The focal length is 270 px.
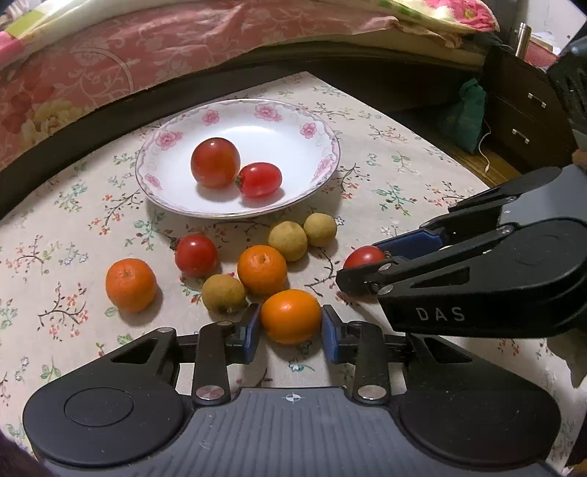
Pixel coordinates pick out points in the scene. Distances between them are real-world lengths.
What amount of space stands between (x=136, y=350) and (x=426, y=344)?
0.101 meters

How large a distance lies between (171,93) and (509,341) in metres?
0.449

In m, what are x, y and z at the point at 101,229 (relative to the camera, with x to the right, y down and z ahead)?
(-0.170, -0.016, 0.200)

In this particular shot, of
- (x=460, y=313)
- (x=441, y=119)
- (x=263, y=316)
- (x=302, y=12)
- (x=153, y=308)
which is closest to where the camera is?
(x=460, y=313)

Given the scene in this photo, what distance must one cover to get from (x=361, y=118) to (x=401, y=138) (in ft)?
0.198

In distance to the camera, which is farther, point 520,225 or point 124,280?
point 124,280

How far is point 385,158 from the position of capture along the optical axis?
27.6 cm

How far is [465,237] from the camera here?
13.9 centimetres

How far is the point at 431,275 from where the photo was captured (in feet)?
0.306

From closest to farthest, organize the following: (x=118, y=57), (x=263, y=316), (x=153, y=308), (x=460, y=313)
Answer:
1. (x=460, y=313)
2. (x=263, y=316)
3. (x=153, y=308)
4. (x=118, y=57)

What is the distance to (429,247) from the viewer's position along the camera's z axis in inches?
5.98

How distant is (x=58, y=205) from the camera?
21.2 cm

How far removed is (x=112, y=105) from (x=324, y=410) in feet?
1.187

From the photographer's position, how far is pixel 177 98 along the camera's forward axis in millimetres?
296

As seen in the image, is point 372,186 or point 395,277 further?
point 372,186

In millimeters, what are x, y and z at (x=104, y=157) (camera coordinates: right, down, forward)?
(-222, -107, 256)

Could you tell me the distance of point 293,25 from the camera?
0.314 metres

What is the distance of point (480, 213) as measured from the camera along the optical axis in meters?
0.123

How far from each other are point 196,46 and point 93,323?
0.326 m

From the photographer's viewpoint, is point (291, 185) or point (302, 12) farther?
point (302, 12)

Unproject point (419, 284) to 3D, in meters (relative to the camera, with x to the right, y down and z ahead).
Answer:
(0.049, 0.014, 0.095)

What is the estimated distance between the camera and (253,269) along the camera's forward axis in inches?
6.43

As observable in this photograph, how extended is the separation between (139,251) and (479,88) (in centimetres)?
107.6
